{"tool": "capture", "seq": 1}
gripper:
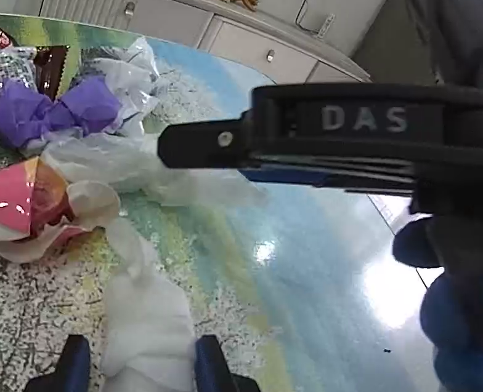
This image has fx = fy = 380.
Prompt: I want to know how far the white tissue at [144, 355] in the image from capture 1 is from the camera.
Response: The white tissue at [144, 355] in the image from capture 1 sits about 0.115m away.

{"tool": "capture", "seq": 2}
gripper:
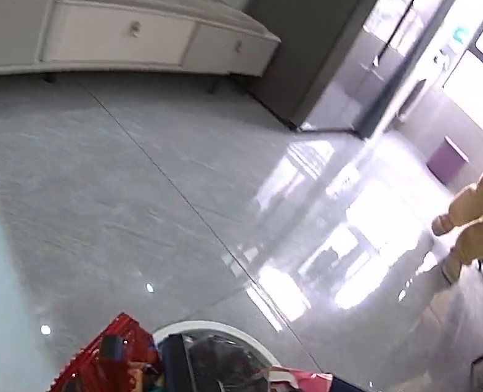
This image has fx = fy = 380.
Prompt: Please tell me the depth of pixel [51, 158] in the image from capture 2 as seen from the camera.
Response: About 0.932m.

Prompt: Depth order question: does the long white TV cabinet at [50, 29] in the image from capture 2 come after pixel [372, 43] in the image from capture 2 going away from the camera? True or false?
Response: False.

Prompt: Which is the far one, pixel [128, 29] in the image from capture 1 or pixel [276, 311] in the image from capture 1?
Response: Pixel [128, 29] in the image from capture 1 is further.

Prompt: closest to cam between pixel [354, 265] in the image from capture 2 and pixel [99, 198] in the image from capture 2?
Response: Going with pixel [99, 198] in the image from capture 2.

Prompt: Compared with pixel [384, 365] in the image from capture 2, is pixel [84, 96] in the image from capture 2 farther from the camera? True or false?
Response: True.

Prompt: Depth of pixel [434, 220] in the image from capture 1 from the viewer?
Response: Roughly 0.119m.

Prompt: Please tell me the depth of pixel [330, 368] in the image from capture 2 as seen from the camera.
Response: Maybe 0.918m.

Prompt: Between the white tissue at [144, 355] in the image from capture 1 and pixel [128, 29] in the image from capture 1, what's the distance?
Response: Somewhere around 1.208m.

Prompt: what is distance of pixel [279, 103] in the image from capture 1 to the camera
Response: I'd estimate 0.098m.

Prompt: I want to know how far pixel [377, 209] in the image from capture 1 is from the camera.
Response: 0.356m, roughly.

